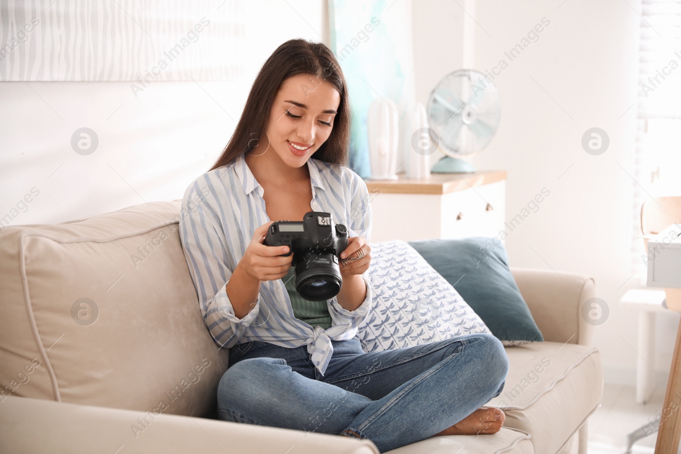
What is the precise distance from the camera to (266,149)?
4.96 ft

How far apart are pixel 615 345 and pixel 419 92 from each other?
1.67 metres

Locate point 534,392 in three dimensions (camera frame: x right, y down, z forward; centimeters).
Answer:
(49, 42, 157)

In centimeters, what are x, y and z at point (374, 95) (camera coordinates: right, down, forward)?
(16, -61, 288)

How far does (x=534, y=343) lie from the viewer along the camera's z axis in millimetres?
1942

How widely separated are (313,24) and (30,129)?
1486 mm

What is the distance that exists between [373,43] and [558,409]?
1876 mm

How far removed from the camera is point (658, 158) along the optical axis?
9.89ft

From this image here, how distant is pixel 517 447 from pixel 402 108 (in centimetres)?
213

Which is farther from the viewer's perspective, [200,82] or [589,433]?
[589,433]

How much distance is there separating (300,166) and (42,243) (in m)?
0.64

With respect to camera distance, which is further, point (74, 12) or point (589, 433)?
point (589, 433)

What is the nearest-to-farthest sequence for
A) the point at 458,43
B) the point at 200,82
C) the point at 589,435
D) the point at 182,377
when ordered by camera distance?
1. the point at 182,377
2. the point at 200,82
3. the point at 589,435
4. the point at 458,43

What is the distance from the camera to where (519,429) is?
1432 millimetres

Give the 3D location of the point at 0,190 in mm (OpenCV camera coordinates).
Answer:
(-700, -75, 1275)

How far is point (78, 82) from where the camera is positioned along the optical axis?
1.46 m

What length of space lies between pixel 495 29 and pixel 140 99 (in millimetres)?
2247

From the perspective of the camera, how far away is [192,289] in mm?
1345

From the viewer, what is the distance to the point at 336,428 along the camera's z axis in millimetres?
1199

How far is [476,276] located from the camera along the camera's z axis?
1940mm

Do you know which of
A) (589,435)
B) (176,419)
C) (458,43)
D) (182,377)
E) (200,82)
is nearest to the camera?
(176,419)

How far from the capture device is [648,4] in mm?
2996

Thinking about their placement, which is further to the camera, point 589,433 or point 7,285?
point 589,433
